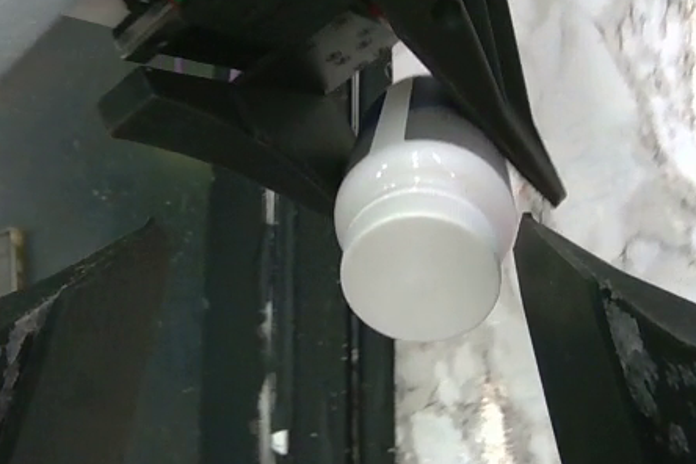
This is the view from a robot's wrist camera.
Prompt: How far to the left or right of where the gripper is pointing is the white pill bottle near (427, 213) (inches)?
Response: right 0.8

